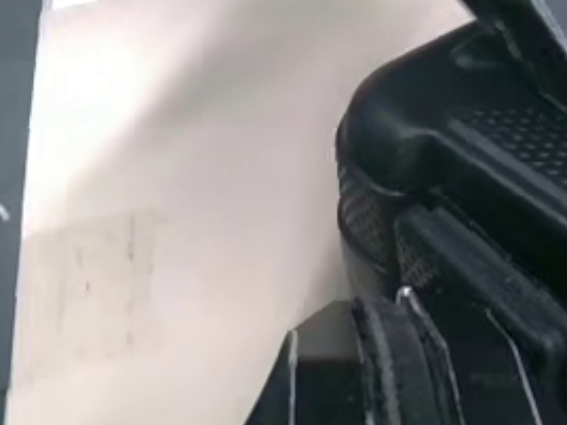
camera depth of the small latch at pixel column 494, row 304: 86mm.
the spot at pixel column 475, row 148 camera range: 95mm.
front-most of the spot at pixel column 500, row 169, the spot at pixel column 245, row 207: The spot at pixel column 500, row 169.
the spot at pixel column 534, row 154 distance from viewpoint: 92mm.
